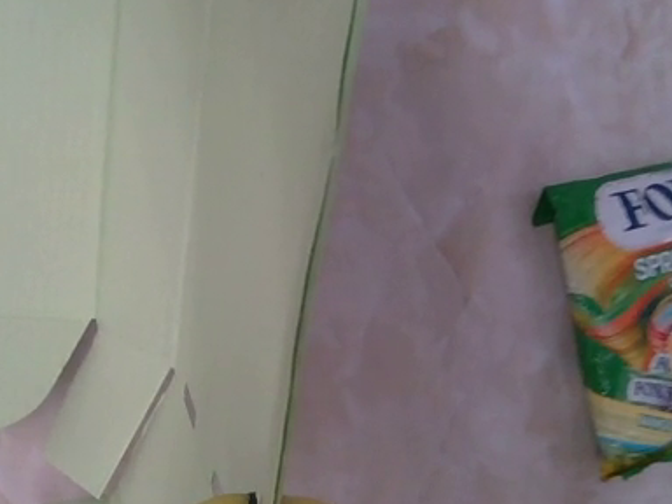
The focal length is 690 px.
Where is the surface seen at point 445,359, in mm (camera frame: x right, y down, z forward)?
(48, 48, 314)

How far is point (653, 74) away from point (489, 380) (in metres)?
0.201

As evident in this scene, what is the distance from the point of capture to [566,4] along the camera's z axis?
369 mm

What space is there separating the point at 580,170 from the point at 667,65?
0.095m

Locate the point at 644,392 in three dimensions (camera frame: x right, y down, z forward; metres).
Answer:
(0.145, 0.067, 0.339)

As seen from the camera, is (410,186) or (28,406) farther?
(410,186)

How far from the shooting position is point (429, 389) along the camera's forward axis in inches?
12.15

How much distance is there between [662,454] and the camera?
0.341 meters

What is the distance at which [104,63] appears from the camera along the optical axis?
21.6 cm

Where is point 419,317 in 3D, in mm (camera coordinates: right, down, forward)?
(36, 29, 308)

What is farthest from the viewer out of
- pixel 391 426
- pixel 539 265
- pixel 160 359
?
pixel 539 265

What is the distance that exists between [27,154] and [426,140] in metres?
0.175

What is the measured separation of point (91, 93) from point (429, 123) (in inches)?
6.24

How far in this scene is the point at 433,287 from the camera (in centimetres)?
31.4

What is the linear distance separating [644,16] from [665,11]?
19mm

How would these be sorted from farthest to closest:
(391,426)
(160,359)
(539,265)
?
(539,265) → (391,426) → (160,359)

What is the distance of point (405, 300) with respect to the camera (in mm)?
305

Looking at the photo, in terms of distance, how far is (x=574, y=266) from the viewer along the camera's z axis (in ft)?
1.101

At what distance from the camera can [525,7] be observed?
13.98 inches

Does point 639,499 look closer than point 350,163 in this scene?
No

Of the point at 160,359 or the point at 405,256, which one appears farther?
the point at 405,256

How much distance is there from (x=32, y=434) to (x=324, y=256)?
0.132 m

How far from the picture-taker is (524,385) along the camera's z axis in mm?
336
